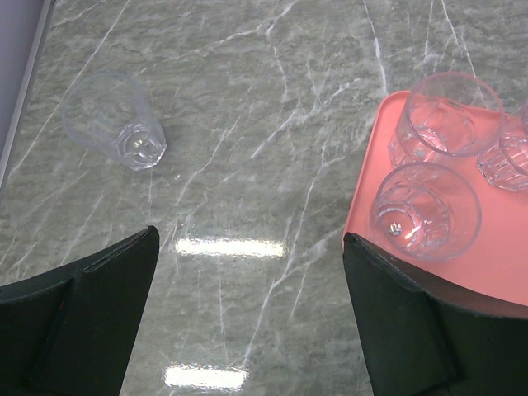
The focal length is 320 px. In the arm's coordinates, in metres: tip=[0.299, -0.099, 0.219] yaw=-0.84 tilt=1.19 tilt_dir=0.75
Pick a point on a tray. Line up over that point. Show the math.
Tray: at (492, 268)
Spot straight below the gripper: (267, 274)
Offset right in the picture ≈ 0.230 m
Offset up in the picture ≈ 0.008 m
Picture right, in the arm's axes = (cos(yaw), sin(yaw)) = (cos(-0.84), sin(-0.84)) = (0.667, -0.745)
Picture up, in the arm's axes = (-sin(yaw), cos(yaw)) = (0.745, 0.667)
Move = offset right × picture right + offset up × picture up = 0.230 × (0.667, -0.745) + 0.008 × (0.745, 0.667) = (0.159, -0.166) m
Target = tip + move = (0.299, -0.099) + (0.159, -0.166) = (0.458, -0.265) m
Distance to move = √(0.159² + (-0.166)²) = 0.230 m
Lined up before the move (within 0.02 m)? 0.230 ≥ 0.02, so no
